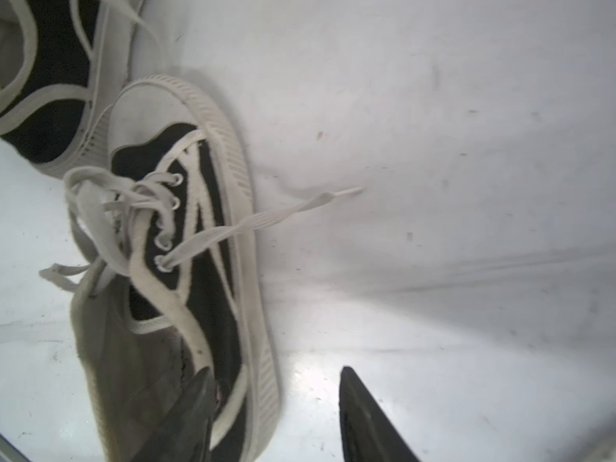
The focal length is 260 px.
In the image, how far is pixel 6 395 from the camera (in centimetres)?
23.9

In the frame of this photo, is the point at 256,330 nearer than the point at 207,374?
No

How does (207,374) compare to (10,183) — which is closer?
(207,374)

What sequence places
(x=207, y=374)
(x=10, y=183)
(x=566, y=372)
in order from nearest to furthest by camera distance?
(x=207, y=374) < (x=566, y=372) < (x=10, y=183)

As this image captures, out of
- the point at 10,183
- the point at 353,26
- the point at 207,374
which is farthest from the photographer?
the point at 10,183

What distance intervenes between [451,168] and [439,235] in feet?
0.12

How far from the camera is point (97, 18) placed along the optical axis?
0.18 m

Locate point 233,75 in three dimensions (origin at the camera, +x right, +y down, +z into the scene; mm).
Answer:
(-56, -106, 188)

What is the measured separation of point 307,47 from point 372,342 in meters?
0.18

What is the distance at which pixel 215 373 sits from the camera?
0.443ft

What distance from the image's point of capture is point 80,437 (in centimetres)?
21.4

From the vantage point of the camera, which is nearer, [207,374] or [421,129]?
[207,374]

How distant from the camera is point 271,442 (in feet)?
0.57

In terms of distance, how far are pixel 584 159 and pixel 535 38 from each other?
6.3 centimetres

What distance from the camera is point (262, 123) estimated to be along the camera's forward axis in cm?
18.2

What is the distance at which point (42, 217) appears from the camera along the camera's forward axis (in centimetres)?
23.4

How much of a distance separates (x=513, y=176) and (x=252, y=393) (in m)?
0.17

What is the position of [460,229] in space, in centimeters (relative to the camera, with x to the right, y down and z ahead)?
(8.2, -0.1, 15.5)

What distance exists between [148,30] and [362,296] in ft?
0.84

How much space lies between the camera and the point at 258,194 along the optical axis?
0.592ft

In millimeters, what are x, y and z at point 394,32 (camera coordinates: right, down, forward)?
(50, -111, 166)

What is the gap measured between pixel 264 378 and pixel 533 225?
0.16m

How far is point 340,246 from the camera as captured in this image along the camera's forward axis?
0.553 ft
